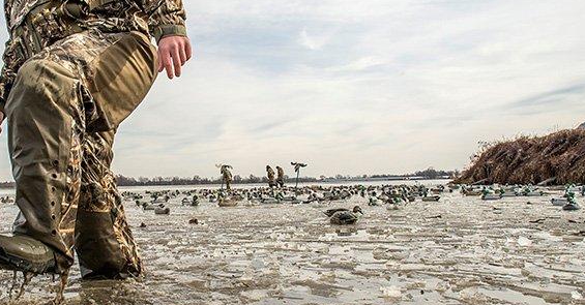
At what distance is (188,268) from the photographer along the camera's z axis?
4.12 m

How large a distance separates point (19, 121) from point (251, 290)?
5.42 feet

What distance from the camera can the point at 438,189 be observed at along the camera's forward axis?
66.0 feet

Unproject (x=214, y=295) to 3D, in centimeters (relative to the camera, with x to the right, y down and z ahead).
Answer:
(-47, 85, 310)

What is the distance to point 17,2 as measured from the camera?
3.50 meters

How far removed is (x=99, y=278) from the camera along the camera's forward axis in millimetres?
3603

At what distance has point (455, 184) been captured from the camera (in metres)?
25.4

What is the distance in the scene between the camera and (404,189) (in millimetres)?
19526

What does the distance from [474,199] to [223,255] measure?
34.1 feet

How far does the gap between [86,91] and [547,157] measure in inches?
823

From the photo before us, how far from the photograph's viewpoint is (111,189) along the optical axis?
359cm

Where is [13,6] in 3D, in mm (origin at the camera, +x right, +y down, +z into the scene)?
(-1954, -1021, 3556)

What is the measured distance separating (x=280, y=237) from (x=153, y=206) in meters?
9.17

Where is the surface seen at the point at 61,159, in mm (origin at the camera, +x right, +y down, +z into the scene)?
(-1236, 39, 2714)

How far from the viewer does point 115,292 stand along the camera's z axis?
316cm

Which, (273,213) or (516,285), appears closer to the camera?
(516,285)

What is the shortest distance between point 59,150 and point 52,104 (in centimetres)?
24

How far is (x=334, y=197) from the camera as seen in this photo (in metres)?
15.0

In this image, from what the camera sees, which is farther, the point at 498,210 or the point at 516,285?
the point at 498,210

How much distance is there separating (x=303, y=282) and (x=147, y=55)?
6.00 feet

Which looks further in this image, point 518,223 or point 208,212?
point 208,212

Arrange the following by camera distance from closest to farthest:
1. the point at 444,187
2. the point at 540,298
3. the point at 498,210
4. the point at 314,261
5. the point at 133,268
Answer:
the point at 540,298, the point at 133,268, the point at 314,261, the point at 498,210, the point at 444,187

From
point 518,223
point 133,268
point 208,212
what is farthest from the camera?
point 208,212
